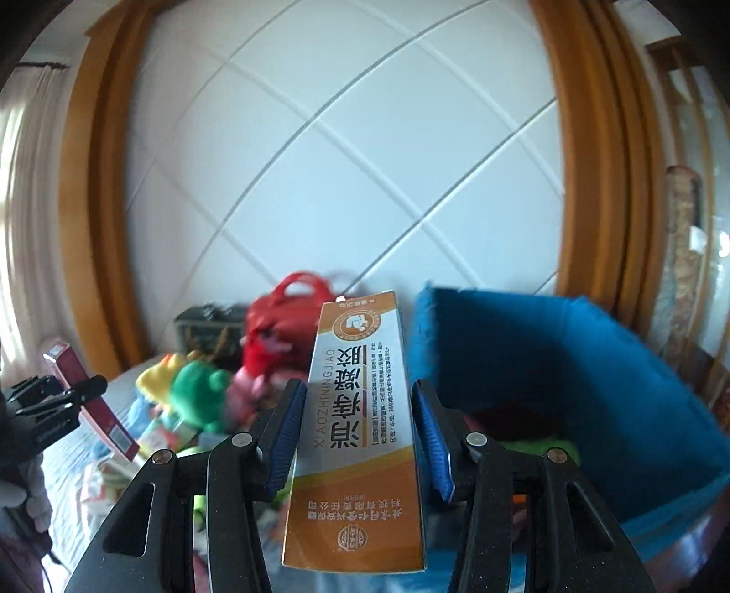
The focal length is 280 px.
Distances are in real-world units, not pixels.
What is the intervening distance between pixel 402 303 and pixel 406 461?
0.734 meters

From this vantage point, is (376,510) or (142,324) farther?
(142,324)

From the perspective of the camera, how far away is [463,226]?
2.363 feet

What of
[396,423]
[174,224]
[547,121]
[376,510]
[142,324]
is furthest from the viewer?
[142,324]

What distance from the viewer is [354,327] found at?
5.78 inches

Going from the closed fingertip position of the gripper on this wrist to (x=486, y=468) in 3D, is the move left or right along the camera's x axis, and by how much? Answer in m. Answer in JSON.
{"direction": "right", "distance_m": 0.032}

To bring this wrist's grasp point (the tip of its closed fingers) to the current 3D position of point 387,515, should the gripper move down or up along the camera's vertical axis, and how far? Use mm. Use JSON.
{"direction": "down", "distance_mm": 24}

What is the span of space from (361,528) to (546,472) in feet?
0.179

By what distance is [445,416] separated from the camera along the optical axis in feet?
0.281

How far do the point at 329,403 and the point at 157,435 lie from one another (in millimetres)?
496

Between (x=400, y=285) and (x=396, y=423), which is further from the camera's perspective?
(x=400, y=285)

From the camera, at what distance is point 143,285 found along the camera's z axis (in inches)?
33.05

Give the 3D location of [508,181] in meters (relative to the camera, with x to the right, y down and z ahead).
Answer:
(0.422, -0.370, 0.662)

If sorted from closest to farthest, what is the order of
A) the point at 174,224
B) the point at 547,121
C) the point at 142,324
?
the point at 547,121, the point at 174,224, the point at 142,324

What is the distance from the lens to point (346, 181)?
2.301ft

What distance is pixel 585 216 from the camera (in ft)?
1.861

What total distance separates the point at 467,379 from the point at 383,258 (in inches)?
15.35

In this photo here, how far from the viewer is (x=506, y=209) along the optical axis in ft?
2.267

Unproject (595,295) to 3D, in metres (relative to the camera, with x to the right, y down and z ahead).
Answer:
(0.698, -0.045, 0.621)

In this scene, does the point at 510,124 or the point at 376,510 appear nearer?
the point at 376,510

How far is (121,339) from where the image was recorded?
0.801m

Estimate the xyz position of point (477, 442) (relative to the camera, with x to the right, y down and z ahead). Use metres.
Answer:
(0.034, 0.038, 0.070)

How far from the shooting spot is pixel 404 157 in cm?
66.8

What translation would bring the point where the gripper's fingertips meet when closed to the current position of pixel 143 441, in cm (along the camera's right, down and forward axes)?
(-40.5, 20.6, 23.6)

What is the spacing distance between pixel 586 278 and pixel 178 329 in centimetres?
125.6

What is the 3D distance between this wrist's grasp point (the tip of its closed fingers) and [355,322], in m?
0.037

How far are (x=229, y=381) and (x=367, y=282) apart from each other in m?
0.472
